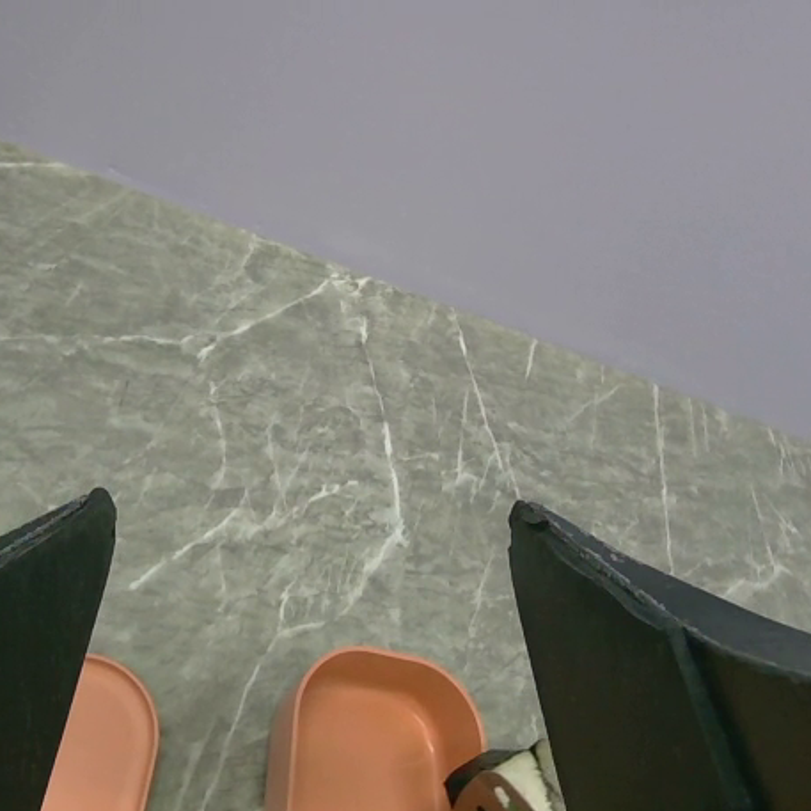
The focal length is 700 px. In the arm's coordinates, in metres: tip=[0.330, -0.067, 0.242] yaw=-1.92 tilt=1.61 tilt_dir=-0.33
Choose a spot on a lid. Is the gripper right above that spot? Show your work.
Lid: pixel (105, 755)
Spot straight below the gripper: (112, 783)
Offset right in the picture ≈ -0.005 m
Offset up in the picture ≈ 0.012 m
Picture right, in the arm's axes = (cos(yaw), sin(yaw)) = (cos(-1.92), sin(-1.92)) = (-0.342, -0.940)
Picture up, in the arm's axes = (-sin(yaw), cos(yaw)) = (0.940, -0.342)
Move = offset right × picture right + offset up × picture up = -0.005 × (-0.342, -0.940) + 0.012 × (0.940, -0.342) = (0.013, 0.001) m
New position = tip + move = (0.330, -0.067) + (0.013, 0.001) = (0.343, -0.066) m
Distance to move = √(0.013² + 0.001²) = 0.013 m
Lined up (within 0.02 m)? 0.013 < 0.02, so yes
